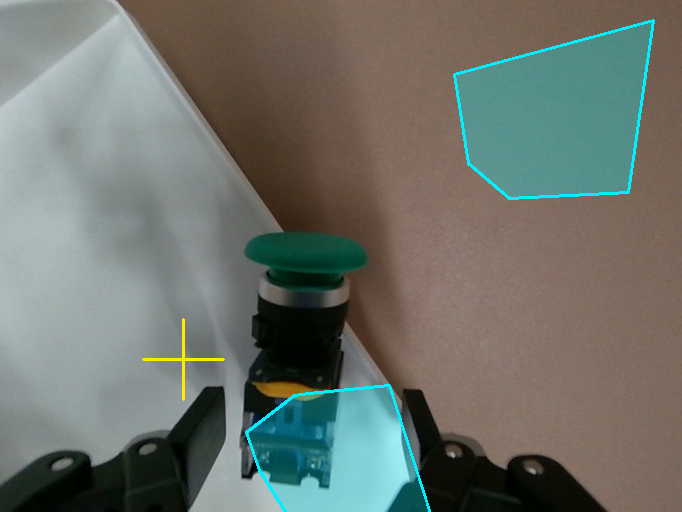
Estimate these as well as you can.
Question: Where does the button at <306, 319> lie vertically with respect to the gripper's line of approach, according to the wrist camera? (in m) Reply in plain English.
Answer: Aligning the fingers with the button at <306, 319>, as seen in the wrist camera, takes a vertical move of 0.045 m up.

